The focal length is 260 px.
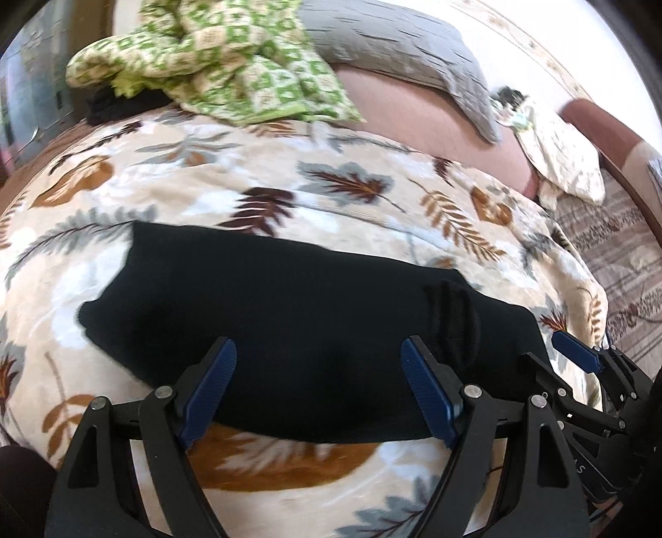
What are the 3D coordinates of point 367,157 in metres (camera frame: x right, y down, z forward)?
(0.085, -0.195, 0.405)

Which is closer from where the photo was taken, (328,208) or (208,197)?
(208,197)

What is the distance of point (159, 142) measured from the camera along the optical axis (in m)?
0.315

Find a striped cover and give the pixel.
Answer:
(621, 265)

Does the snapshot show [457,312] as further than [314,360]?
Yes

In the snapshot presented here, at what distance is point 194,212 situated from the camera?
0.764ft

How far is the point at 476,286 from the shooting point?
27.2 centimetres

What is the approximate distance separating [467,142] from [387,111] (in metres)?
0.231

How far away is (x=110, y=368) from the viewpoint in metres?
0.124

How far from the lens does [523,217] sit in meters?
0.453

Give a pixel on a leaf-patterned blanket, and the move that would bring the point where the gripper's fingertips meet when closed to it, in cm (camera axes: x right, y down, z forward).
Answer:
(372, 199), offset (7.4, -13.1, 19.8)

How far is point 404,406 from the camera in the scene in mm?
144

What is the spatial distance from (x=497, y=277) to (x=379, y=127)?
0.439m

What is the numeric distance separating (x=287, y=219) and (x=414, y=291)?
14.4 centimetres

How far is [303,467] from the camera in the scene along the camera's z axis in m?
0.123

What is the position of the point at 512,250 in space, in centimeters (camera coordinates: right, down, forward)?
(34.8, -3.6, 35.9)

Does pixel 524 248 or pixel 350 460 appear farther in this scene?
pixel 524 248

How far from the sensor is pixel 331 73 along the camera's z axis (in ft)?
1.363

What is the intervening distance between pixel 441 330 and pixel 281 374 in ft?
0.419
